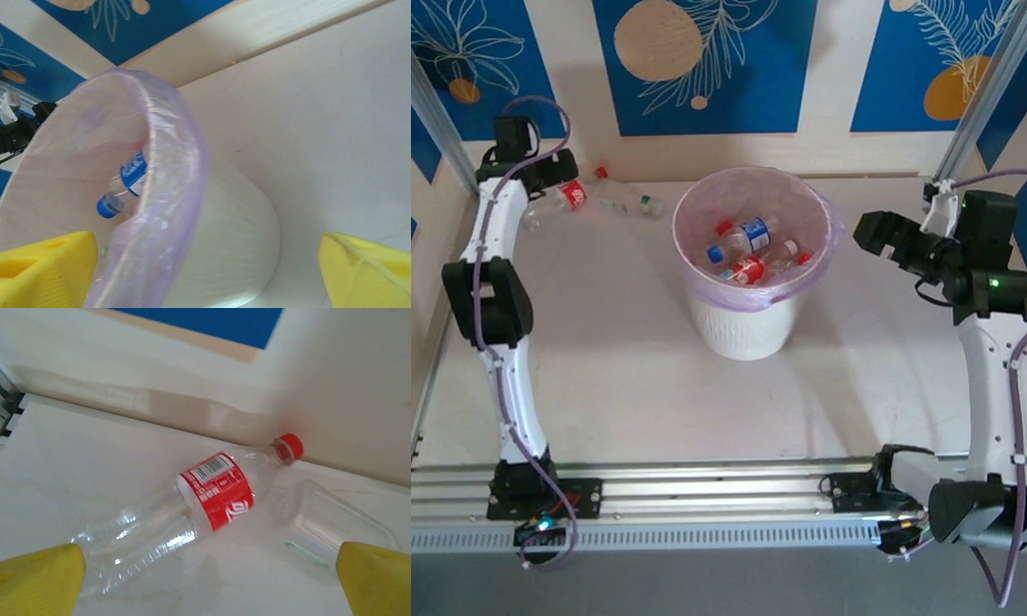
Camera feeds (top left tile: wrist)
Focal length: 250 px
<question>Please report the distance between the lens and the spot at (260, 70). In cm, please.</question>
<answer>54.5 cm</answer>
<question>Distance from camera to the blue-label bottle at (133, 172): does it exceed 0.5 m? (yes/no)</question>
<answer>No</answer>
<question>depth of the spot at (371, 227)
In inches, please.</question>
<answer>12.9 in</answer>
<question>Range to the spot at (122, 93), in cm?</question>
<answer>27.8 cm</answer>
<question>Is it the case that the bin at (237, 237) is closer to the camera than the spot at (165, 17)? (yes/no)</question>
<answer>Yes</answer>
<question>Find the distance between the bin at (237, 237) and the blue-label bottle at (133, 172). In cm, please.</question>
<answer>13.9 cm</answer>
